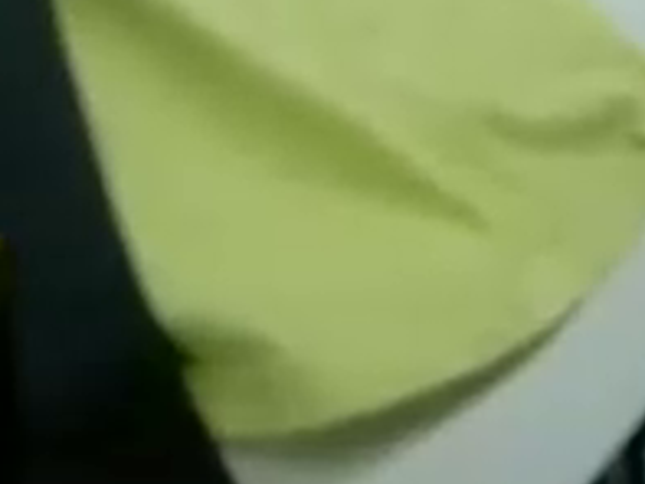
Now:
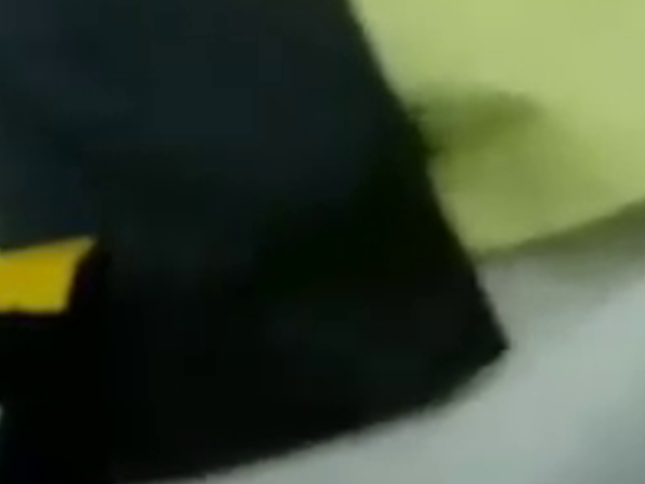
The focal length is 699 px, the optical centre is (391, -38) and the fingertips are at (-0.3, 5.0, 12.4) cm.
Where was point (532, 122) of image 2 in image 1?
[267, 348]
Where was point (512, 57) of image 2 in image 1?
[256, 292]
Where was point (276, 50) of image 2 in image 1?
[65, 272]
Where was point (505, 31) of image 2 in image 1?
[254, 265]
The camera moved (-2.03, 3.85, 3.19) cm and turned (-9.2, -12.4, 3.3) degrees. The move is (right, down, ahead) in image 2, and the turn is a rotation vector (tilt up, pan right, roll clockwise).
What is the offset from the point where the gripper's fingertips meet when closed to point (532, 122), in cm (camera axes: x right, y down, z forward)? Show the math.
Match in image 1: (267, 348)
Lens distortion: too large to triangulate
Depth ~ 13.9 cm
Right of the camera ~ 2.9 cm
Down from the camera ~ 3.3 cm
Offset = (right, down, depth) - fingertips = (2.9, 3.3, 13.9) - (-0.3, 5.0, 12.4) = (3.2, -1.7, 1.5) cm
Between the fingers? maybe
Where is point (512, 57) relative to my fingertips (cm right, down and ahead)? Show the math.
Match in image 1: (256, 292)
Lens distortion: too large to triangulate
Depth ~ 15.4 cm
Right of the camera = (x - centre x) * depth / focal length = (512 - 391) * 15.4 / 699 = 2.7 cm
Down from the camera = (y - centre y) * depth / focal length = (57 - (-38)) * 15.4 / 699 = 2.1 cm
Offset = (right, down, depth) - fingertips = (2.7, 2.1, 15.4) - (-0.3, 5.0, 12.4) = (3.0, -2.9, 3.0) cm
Between the fingers? no
